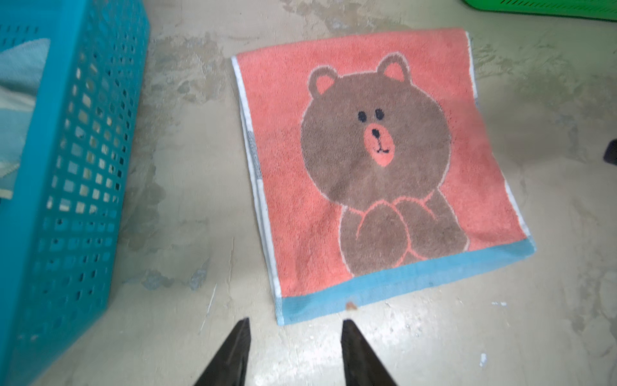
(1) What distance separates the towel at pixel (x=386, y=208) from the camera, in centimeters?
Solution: 21.6 centimeters from the camera.
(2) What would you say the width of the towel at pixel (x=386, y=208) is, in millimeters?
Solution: I'd say 262 millimeters.
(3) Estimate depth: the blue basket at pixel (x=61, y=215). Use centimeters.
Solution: About 12.4 centimeters from the camera.
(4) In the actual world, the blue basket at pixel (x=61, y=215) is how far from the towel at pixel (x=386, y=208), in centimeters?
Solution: Straight line: 24.4 centimeters.
